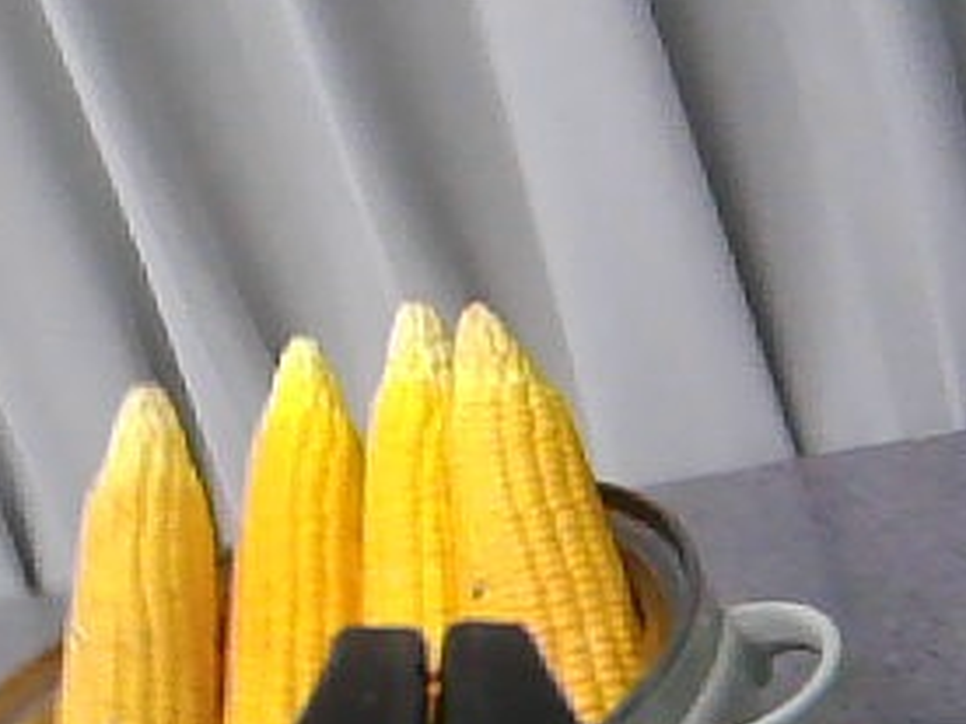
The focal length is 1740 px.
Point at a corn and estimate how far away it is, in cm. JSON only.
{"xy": [134, 708], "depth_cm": 51.4}
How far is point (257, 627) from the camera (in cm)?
53.0
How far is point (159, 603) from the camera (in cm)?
52.6
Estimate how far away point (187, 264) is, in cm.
91.6
